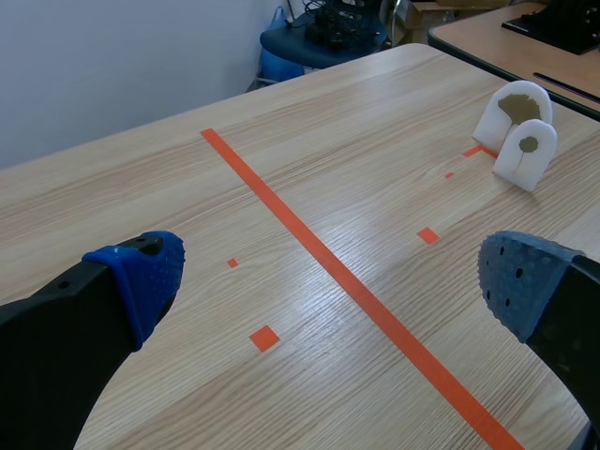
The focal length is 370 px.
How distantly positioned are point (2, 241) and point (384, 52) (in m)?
0.686

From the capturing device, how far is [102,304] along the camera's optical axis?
82mm

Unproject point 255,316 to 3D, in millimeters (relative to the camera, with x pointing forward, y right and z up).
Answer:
(343, -45, -78)

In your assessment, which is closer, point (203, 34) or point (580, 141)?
point (580, 141)

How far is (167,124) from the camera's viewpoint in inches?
21.17

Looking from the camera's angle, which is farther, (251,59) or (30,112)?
(251,59)

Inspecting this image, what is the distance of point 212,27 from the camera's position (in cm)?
127.7

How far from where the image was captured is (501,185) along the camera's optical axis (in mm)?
477

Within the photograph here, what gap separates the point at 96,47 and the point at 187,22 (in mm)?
377

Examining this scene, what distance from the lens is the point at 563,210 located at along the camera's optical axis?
17.77 inches

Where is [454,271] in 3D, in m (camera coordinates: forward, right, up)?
(0.383, 0.157, -0.041)

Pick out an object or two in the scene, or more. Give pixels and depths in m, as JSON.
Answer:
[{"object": "tall card", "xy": [513, 108], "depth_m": 0.484}, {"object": "small card", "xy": [529, 150], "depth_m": 0.444}]

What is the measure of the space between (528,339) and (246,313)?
280 mm

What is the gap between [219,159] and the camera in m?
0.489

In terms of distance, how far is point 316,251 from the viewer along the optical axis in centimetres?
39.5

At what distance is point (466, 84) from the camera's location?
647mm

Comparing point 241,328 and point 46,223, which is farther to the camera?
point 46,223

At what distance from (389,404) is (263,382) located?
104 mm
